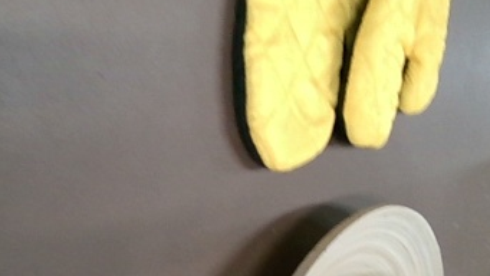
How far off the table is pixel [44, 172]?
It's 0 cm up.
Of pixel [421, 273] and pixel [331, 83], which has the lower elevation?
It's pixel [331, 83].
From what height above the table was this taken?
It's 23 cm up.
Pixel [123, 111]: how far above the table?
It's 0 cm up.
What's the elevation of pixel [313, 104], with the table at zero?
Its height is 2 cm.
